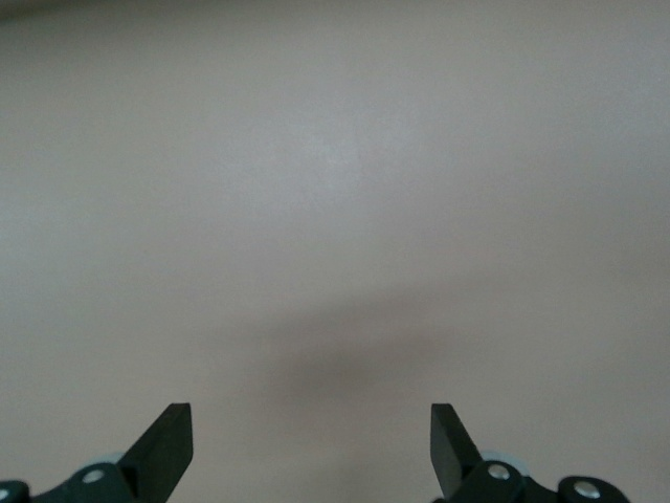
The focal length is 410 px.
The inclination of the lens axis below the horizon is 85°.
